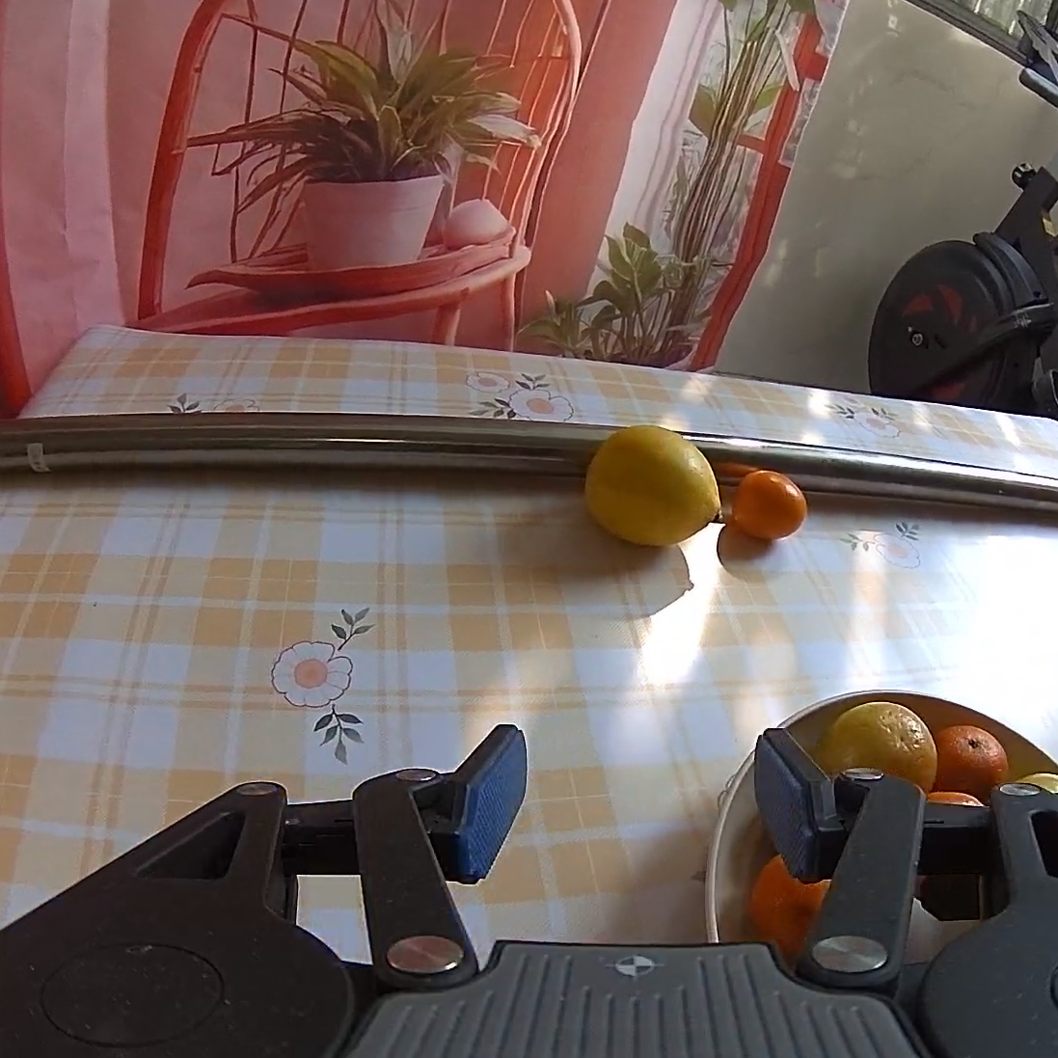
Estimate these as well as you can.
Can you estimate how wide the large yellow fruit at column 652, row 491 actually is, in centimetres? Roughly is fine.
6 cm.
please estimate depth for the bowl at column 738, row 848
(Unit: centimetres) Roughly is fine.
22 cm.
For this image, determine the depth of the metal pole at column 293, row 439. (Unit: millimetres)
310 mm.
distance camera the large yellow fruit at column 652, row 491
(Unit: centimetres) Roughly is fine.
32 cm.
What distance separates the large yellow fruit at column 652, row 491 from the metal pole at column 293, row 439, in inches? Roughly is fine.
7 in.
